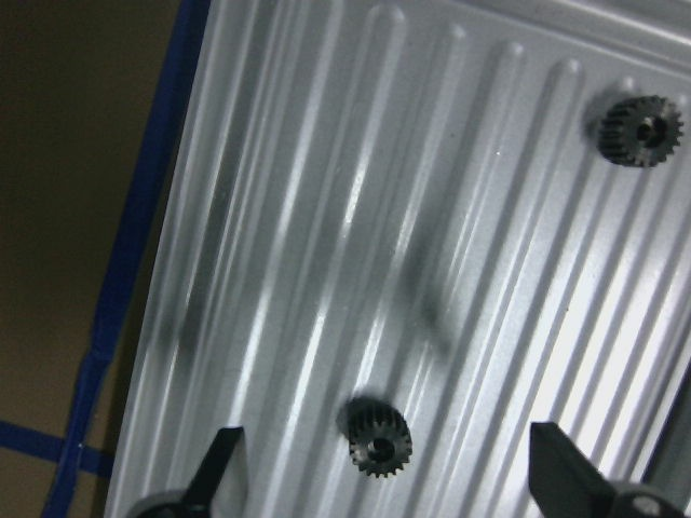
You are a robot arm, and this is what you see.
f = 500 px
please estimate depth for the spot at <512, 394>
Answer: approximately 7.0 inches
Less than 10 inches between the lens and the spot at <247, 153>? (Y/N)
Answer: Y
what depth is the spot at <578, 426> at
Answer: approximately 7.1 inches
What's the spatial distance between the spot at <160, 166> and the spot at <16, 323>?
Answer: approximately 2.9 inches
Along the viewing direction, how far away is the spot at <592, 452>?
Answer: approximately 7.2 inches
From this vantage point, how far off is the spot at <16, 323>?
Answer: approximately 6.7 inches
camera to the spot at <384, 493> distance pls
Answer: approximately 7.2 inches
